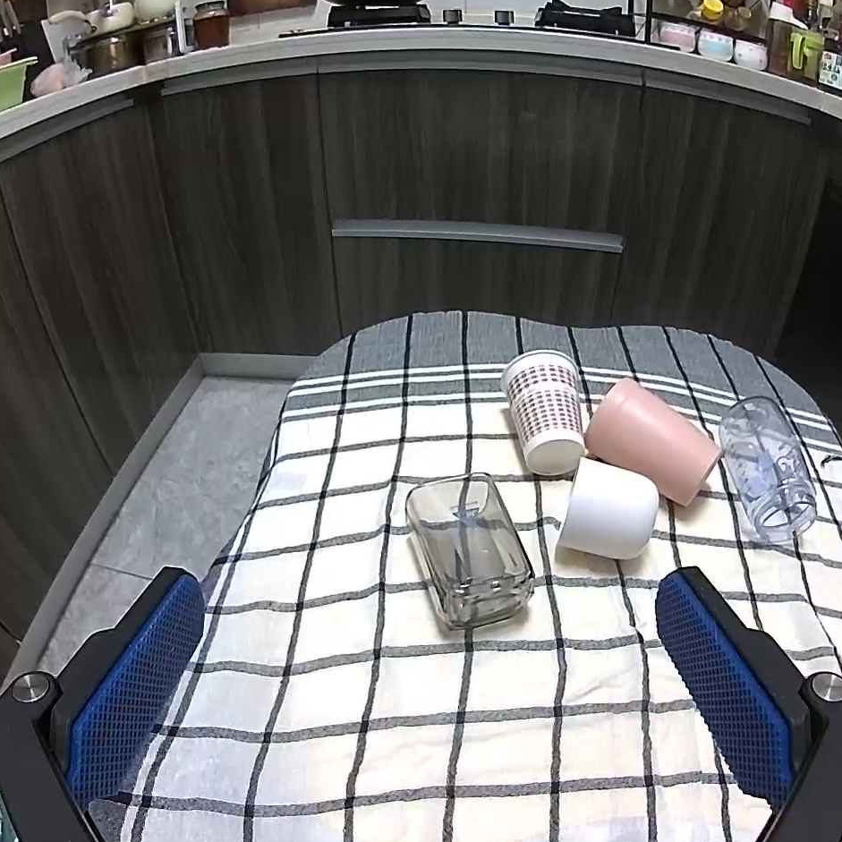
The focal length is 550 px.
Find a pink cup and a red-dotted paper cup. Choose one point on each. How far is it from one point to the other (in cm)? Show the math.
Pink cup: pixel (651, 440), depth ≈ 41.6 cm
Red-dotted paper cup: pixel (546, 411), depth ≈ 44.6 cm
Gap across the image ≈ 8.6 cm
Depth gap = 44.6 - 41.6 = 3.0 cm
Straight-line distance = √(gap across the image² + depth gap²) = √(8.6² + 3.0²) = 9.1 cm
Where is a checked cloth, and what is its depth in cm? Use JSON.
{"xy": [437, 749], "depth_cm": 28.5}
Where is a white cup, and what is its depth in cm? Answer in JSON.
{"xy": [608, 509], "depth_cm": 36.1}
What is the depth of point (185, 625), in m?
0.097
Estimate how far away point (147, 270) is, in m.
1.040
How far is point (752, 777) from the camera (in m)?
0.061
